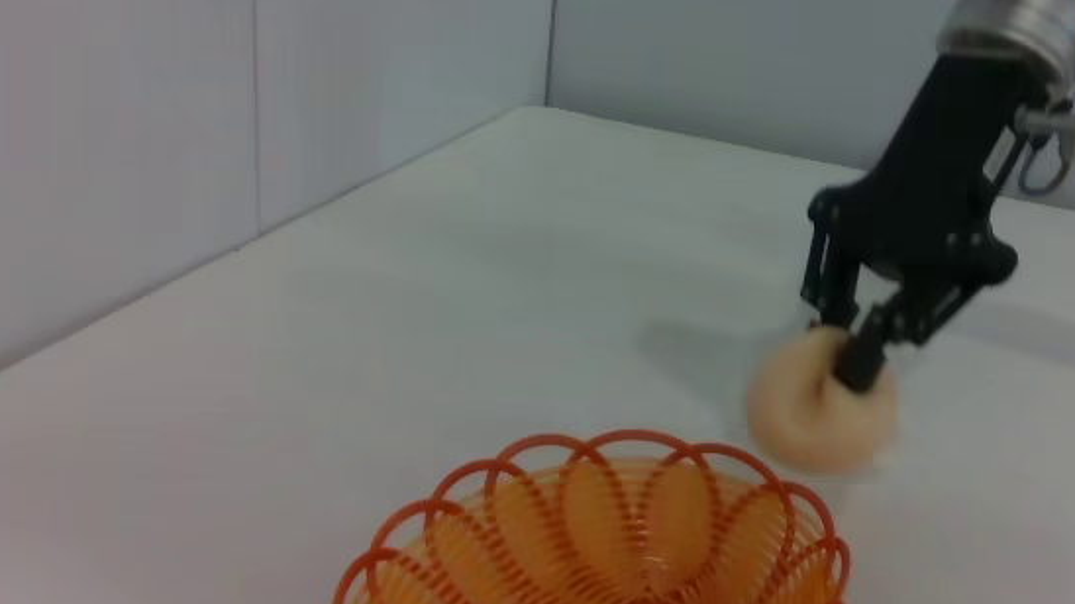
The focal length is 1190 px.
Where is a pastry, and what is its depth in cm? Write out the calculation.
Pixel: (819, 412)
Endpoints: (822, 328), (822, 475)
Size in pixels = 475 − 328 = 147 px
True size ≈ 6.0 cm
Depth = focal length × true size / size in pixels = 1190 × 6.0 / 147 = 48.6 cm
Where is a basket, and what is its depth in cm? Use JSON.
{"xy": [593, 599], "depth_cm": 39.1}
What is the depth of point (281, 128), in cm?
66.0
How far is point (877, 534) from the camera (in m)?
0.48
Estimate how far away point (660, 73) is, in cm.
95.3
